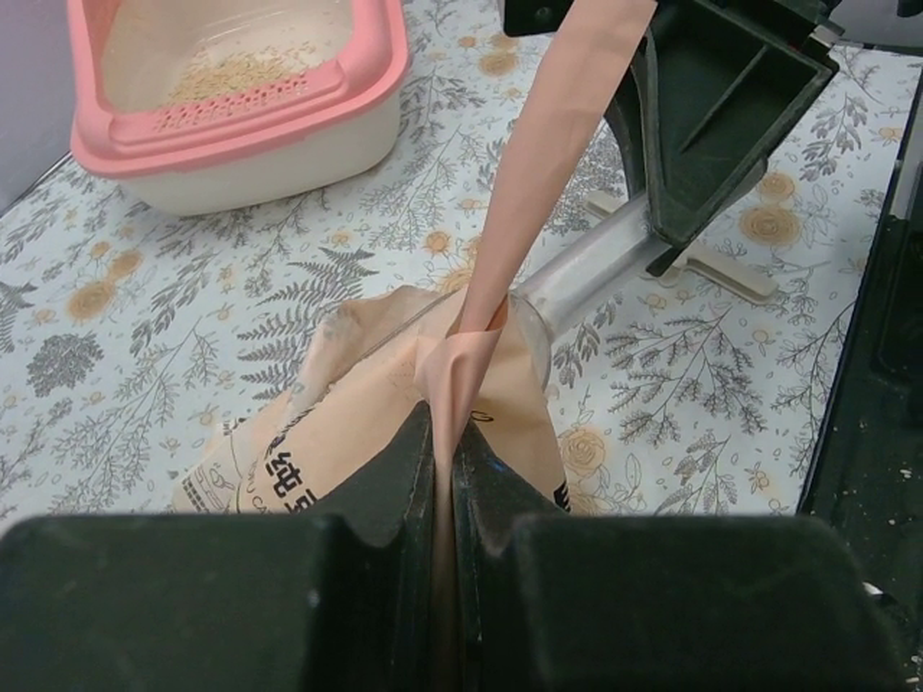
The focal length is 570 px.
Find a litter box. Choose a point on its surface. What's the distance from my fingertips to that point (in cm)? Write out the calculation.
Where the fingertips would meet: pixel (444, 419), depth ≈ 14.9 cm
Litter box: pixel (219, 104), depth ≈ 42.5 cm
Forward = object depth - fingertip depth = 42.5 - 14.9 = 27.6 cm
Right of the fingertips ≈ -17.3 cm
Down from the fingertips ≈ -20.5 cm
Straight-line distance = sqrt(forward^2 + right^2 + down^2) = sqrt(27.6^2 + (-17.3)^2 + (-20.5)^2) = 38.5 cm
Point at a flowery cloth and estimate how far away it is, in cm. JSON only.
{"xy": [152, 327], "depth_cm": 43.7}
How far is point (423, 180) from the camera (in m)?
0.477
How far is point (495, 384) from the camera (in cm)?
14.6
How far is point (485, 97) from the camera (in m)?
0.526
